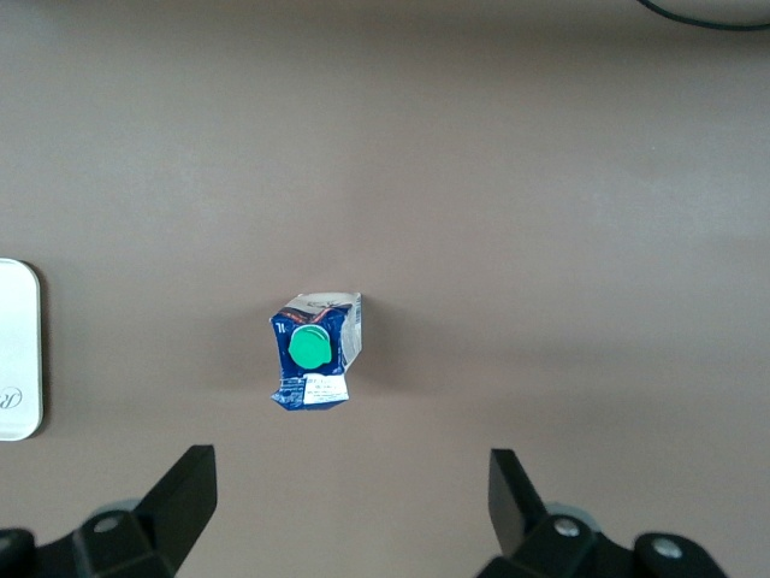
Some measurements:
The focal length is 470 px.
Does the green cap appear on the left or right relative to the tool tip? left
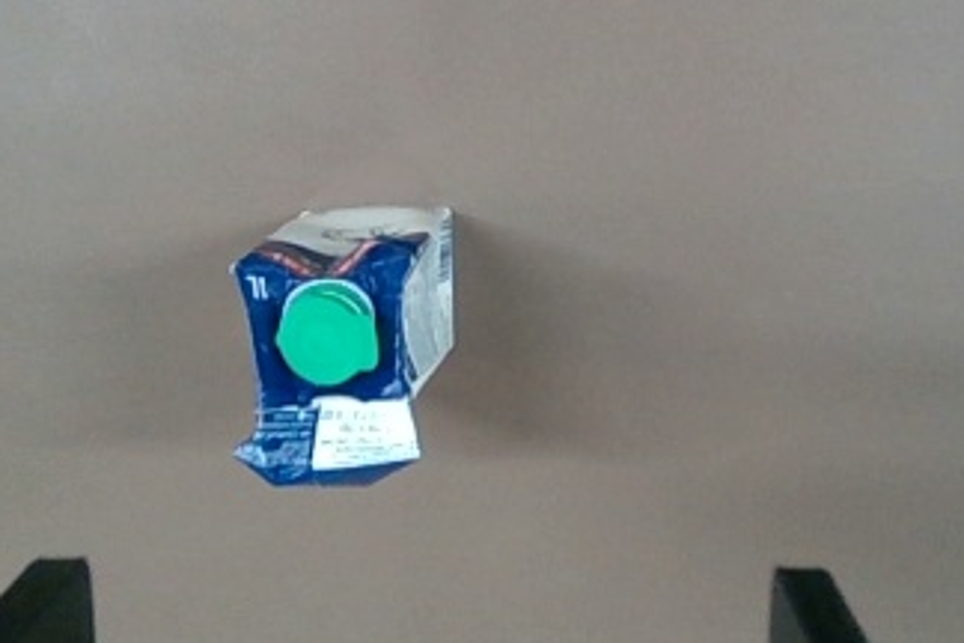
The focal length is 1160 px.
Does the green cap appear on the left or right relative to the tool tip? left
